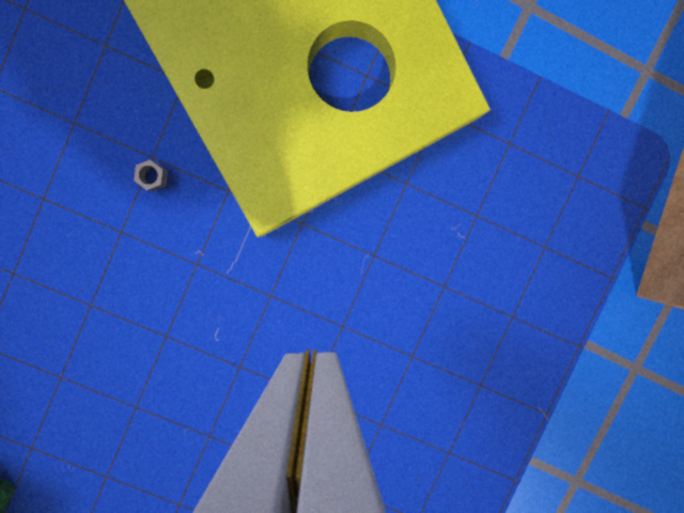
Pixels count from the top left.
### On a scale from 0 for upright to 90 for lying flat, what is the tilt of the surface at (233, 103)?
90 deg

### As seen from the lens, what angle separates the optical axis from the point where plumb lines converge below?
5 deg

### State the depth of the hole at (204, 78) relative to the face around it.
0.6 cm

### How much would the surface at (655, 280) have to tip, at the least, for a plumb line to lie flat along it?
0 deg

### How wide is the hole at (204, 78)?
0.7 cm

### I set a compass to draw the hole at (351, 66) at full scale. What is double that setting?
3.1 cm

